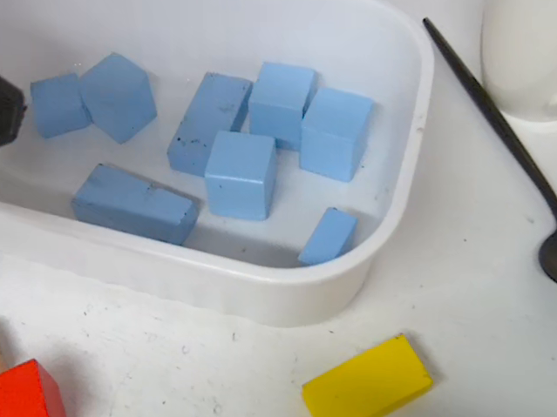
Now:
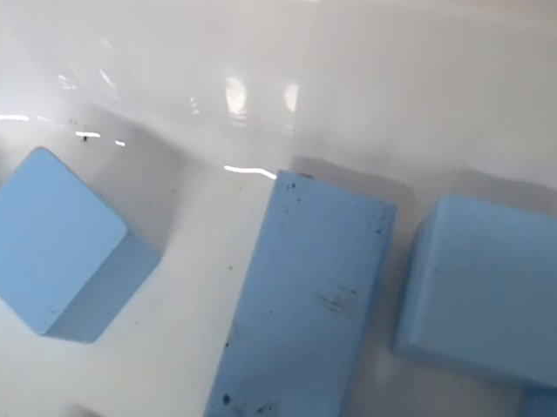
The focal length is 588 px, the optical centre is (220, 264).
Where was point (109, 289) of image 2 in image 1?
[130, 107]
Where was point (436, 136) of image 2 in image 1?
[258, 46]
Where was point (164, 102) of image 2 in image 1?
[158, 49]
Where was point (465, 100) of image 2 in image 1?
[261, 23]
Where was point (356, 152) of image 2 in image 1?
[233, 65]
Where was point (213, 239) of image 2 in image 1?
[175, 107]
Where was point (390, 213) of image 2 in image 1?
[245, 82]
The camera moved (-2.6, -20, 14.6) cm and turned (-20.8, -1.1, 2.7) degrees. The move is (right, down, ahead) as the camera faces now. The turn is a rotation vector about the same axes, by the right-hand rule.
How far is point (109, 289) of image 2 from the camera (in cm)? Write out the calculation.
Same point in image 1: (130, 107)
Lens distortion: small, but non-square pixels can throw off triangulation
Depth by eye: about 13.9 cm
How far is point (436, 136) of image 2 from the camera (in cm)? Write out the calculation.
Same point in image 1: (258, 46)
Lens distortion: small, but non-square pixels can throw off triangulation
Depth by eye: about 12.2 cm
